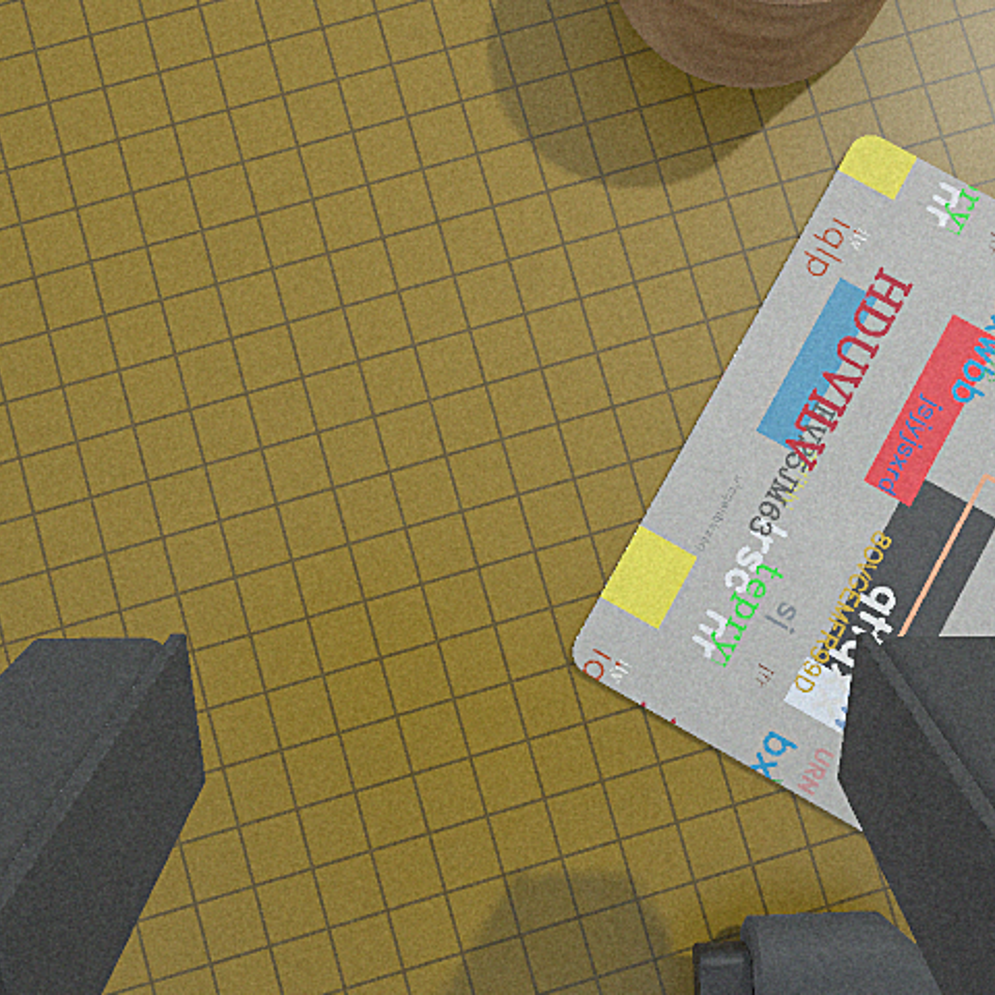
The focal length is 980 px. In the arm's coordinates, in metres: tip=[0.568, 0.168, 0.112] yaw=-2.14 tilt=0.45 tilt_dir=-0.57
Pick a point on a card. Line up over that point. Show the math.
Card: pixel (882, 463)
Going straight down, the gripper lands at: (523, 672)
Error right in the image: about 0.050 m
Error up in the image: about 0.028 m
Image right, in the arm's axes = (cos(yaw), sin(yaw)) = (cos(-2.14), sin(-2.14)) = (-0.539, -0.842)
Image up, in the arm's axes = (-sin(yaw), cos(yaw)) = (0.842, -0.539)
Move = error right * image right + error up * image up = 0.050 * (-0.539, -0.842) + 0.028 * (0.842, -0.539) = (-0.003, -0.057) m
New position = tip + move = (0.568, 0.168) + (-0.003, -0.057) = (0.565, 0.111) m
Length of the move = sqrt((-0.003)^2 + (-0.057)^2) = 0.057 m
Lined up to begin with (within 0.02 m)? 0.057 >= 0.02, so no
